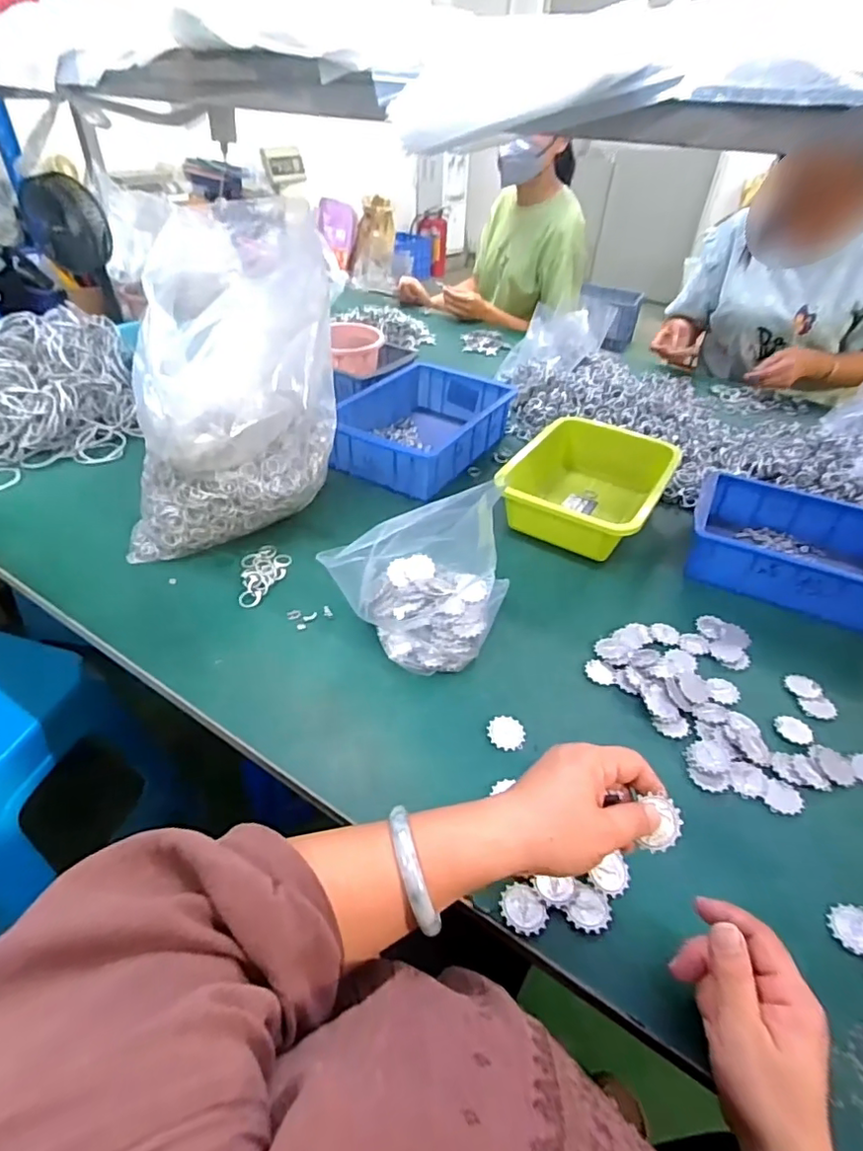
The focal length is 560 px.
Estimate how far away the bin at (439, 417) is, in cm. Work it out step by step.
Endpoints: (336, 405), (495, 445)
Actual size ≈ 26.3 cm
Size in the image = √((495 - 336)² + (445 - 405)²) = 164 px
Depth = focal length × actual size / size in the image = 560 × 26.3 / 164 = 89.8 cm
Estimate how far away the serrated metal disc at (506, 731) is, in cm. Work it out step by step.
Endpoints: (486, 734), (526, 734)
Actual size ≈ 3.7 cm
Size in the image = 526 - 486 = 40 px
Depth = focal length × actual size / size in the image = 560 × 3.7 / 40 = 51.8 cm
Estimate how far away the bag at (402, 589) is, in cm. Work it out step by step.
Endpoints: (328, 574), (499, 488)
Actual size ≈ 19.7 cm
Size in the image = √((499 - 328)² + (574 - 488)²) = 191 px
Depth = focal length × actual size / size in the image = 560 × 19.7 / 191 = 57.8 cm
